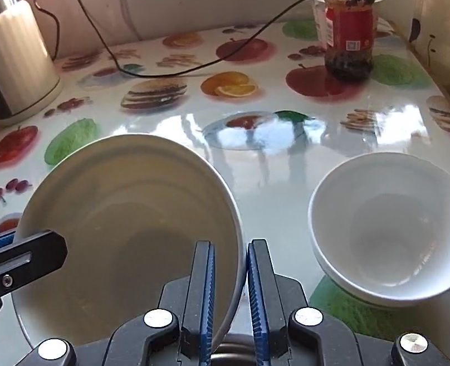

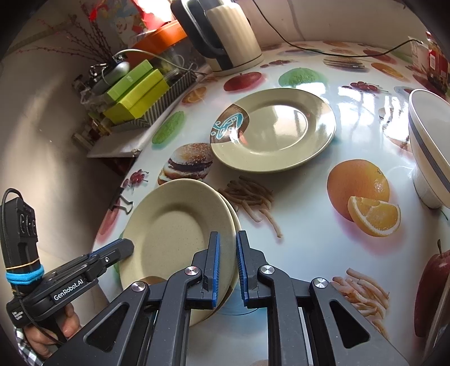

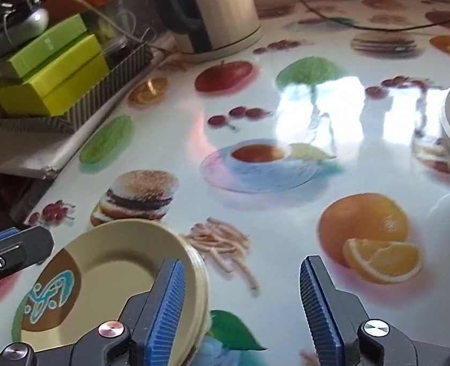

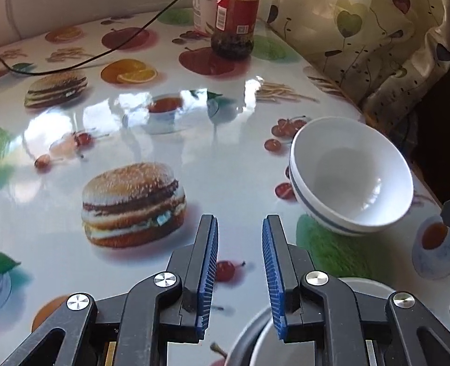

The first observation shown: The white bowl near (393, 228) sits 22.3cm from the camera.
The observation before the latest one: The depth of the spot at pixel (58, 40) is 47.1cm.
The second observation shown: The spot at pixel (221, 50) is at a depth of 28.4cm.
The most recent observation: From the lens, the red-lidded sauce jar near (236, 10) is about 33.0cm away.
